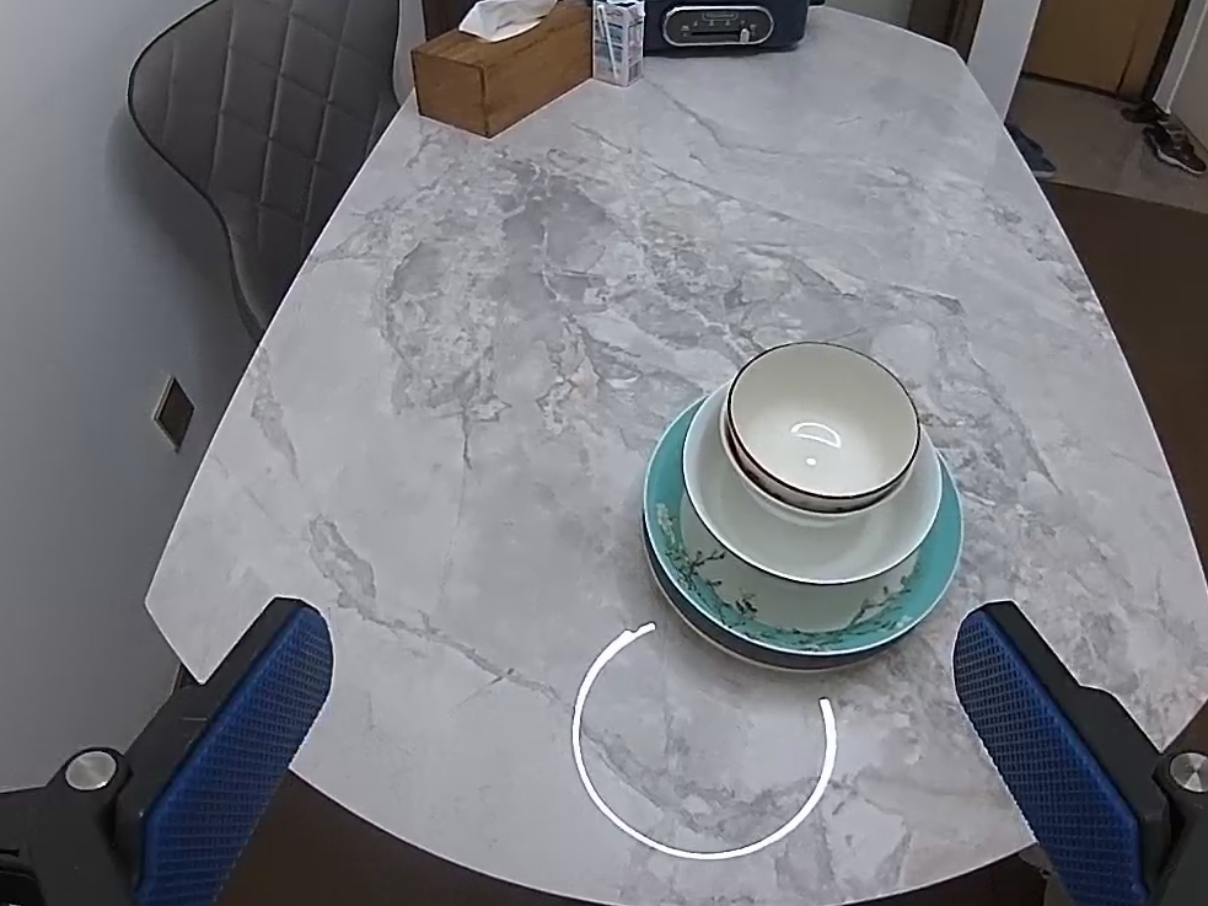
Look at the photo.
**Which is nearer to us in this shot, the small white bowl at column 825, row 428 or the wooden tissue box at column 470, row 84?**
The small white bowl is nearer the lens.

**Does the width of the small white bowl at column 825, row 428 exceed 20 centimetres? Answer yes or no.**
No.

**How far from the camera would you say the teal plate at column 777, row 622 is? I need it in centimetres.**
Roughly 43.5 centimetres.

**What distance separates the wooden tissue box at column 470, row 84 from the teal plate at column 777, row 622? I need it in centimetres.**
Approximately 65.5 centimetres.

